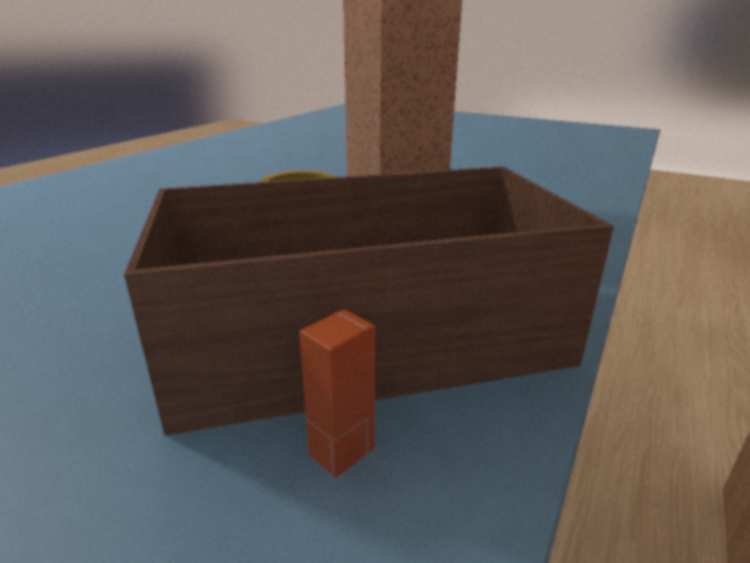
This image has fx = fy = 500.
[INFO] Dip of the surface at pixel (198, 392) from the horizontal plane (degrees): 90°
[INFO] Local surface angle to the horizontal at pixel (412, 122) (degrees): 90°
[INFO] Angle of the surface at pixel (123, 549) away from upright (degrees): 90°
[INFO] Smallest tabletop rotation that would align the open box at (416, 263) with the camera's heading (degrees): 76°
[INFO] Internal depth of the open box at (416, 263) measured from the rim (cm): 9 centimetres
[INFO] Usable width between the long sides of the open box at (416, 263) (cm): 13 centimetres
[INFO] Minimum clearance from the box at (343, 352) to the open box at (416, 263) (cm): 2 centimetres
